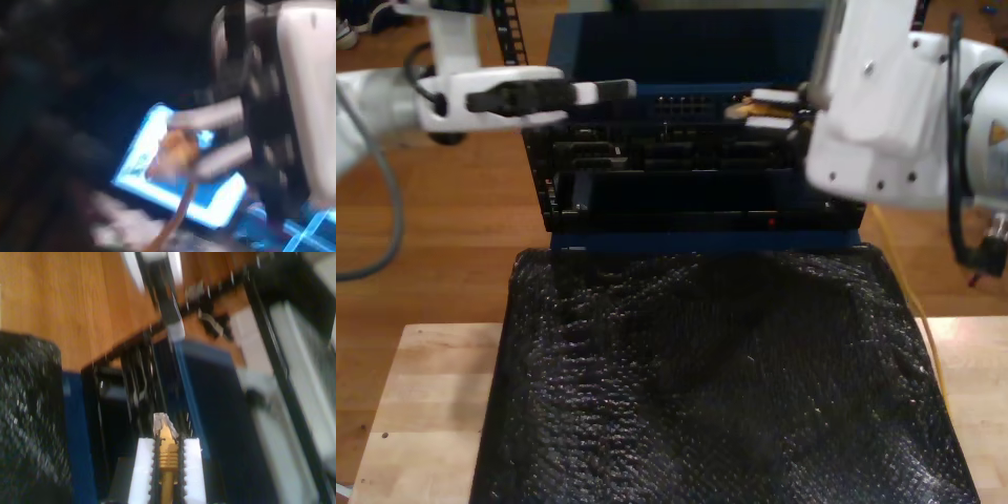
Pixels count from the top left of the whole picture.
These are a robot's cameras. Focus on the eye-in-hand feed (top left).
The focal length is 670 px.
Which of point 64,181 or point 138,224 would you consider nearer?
point 138,224

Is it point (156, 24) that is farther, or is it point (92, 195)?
point (156, 24)

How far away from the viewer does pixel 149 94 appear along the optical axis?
105.01 inches

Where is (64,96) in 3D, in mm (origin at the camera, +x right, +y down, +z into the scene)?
(-397, -113, 2567)

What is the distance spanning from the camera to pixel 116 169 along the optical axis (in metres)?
2.443

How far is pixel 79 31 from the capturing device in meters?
2.523

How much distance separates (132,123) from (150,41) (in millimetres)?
332

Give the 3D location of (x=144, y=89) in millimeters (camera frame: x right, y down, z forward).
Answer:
(-94, -146, 2655)

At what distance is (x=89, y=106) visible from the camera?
8.544ft

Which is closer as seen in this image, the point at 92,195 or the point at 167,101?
the point at 92,195

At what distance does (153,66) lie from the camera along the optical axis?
2645 millimetres

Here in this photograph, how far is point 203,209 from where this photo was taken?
246.3 cm

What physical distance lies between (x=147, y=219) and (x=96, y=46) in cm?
70.1

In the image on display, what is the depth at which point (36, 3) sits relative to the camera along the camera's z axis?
2452 millimetres

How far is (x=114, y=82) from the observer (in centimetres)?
261.3

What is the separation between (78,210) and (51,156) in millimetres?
653

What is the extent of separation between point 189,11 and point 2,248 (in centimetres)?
115.2
